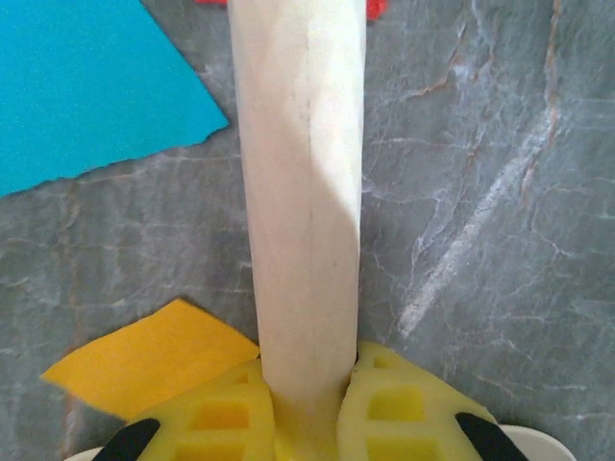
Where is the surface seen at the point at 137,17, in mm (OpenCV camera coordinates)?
(-38, -49, 86)

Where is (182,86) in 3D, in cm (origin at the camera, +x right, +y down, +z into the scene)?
(-2.9, -3.4, 8.9)

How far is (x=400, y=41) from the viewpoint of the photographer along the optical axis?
87 mm

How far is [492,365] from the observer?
104 mm

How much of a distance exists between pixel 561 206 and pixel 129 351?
120mm

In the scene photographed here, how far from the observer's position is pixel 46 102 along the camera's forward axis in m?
0.090

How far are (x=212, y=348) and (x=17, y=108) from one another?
7.7 cm

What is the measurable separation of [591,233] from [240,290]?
9.2cm

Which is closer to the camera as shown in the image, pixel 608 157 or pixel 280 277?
pixel 280 277

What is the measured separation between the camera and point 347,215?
6.2cm

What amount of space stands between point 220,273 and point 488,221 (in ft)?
0.231

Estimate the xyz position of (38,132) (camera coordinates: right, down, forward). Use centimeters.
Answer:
(-6.4, -2.4, 9.1)

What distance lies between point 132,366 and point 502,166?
0.111m

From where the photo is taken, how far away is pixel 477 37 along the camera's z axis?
87 millimetres

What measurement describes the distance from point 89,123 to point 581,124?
11.9cm

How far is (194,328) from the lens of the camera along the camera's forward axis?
0.103 m

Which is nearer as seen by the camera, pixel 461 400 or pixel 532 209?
pixel 461 400

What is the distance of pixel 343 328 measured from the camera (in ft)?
0.227

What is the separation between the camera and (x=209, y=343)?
0.104 metres

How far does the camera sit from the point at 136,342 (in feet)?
0.337

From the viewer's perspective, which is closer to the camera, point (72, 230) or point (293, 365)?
point (293, 365)
